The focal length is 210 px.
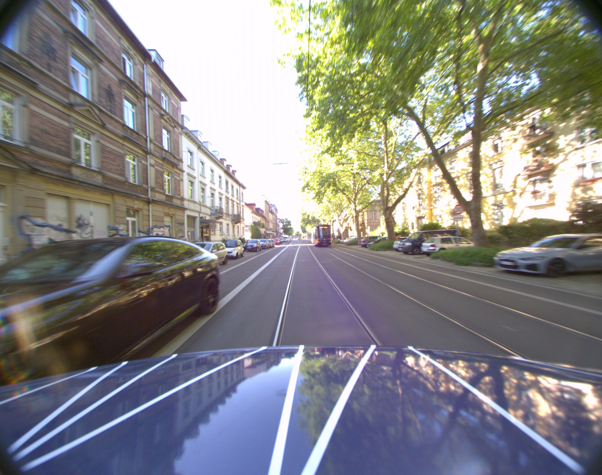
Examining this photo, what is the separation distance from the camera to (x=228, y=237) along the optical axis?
109 ft

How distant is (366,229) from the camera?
64.0 metres

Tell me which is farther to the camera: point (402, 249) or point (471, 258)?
point (402, 249)

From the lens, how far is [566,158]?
1646 cm

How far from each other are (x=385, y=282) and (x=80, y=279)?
7730 millimetres

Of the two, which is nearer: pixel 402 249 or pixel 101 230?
pixel 101 230

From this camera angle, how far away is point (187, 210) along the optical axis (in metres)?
21.0

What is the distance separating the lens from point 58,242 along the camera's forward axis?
32.8ft

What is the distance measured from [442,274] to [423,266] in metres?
2.97

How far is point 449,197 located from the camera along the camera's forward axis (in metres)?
29.3

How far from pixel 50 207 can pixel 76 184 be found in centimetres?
146

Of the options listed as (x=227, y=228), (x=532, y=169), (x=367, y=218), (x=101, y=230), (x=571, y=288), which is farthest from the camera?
(x=367, y=218)

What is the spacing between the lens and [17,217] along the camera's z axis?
27.4 feet

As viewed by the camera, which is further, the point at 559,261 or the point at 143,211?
the point at 143,211

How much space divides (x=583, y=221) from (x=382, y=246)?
42.9ft

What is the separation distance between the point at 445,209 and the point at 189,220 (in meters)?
33.2

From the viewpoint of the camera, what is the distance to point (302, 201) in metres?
66.4

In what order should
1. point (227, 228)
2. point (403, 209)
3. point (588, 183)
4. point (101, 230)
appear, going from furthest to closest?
point (403, 209)
point (227, 228)
point (588, 183)
point (101, 230)

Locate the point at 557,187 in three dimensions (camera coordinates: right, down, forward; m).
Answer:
(20.61, -4.25, 17.08)

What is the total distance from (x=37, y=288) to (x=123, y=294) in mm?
1489

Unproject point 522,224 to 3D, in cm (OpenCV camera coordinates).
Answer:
(1826, -131, 1753)

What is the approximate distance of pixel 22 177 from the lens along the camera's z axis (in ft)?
27.6

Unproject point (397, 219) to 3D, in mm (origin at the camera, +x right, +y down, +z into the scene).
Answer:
(20175, -4310, 44484)
